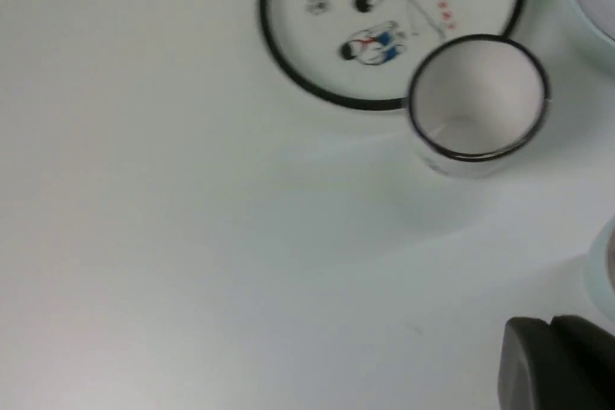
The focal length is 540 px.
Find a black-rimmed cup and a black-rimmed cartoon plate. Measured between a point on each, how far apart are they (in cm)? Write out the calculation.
Black-rimmed cup: pixel (479, 87), depth ≈ 33.2 cm
Black-rimmed cartoon plate: pixel (349, 45), depth ≈ 40.2 cm
Gap in the image plane ≈ 9.2 cm
Depth gap = 40.2 - 33.2 = 7.0 cm
Distance = √(gap in the image plane² + depth gap²) = √(9.2² + 7.0²) = 11.6 cm
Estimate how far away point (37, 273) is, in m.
0.385
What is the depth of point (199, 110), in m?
0.406
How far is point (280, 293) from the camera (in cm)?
36.3
